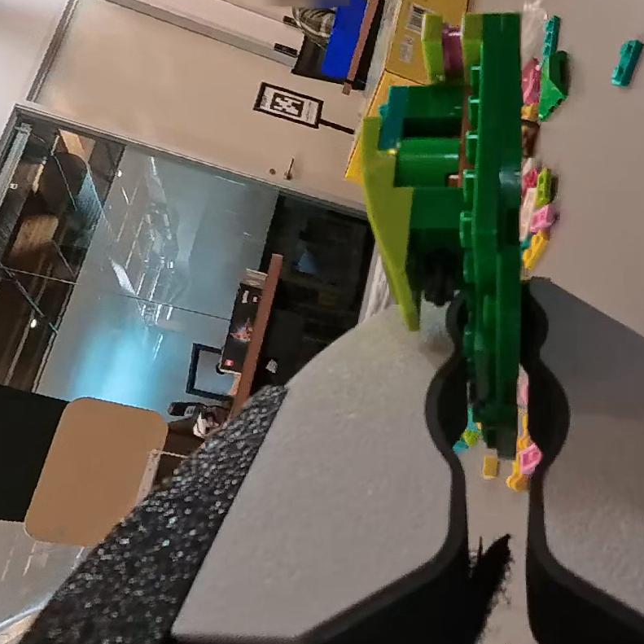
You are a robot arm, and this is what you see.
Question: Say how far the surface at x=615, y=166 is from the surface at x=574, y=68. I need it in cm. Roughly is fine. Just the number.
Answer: 9

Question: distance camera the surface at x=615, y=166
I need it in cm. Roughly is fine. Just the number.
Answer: 21

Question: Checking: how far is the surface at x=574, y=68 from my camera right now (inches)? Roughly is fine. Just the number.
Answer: 11

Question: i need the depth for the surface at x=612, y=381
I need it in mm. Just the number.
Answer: 89

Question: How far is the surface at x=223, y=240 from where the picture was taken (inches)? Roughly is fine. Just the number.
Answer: 173

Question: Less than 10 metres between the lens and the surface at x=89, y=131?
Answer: yes

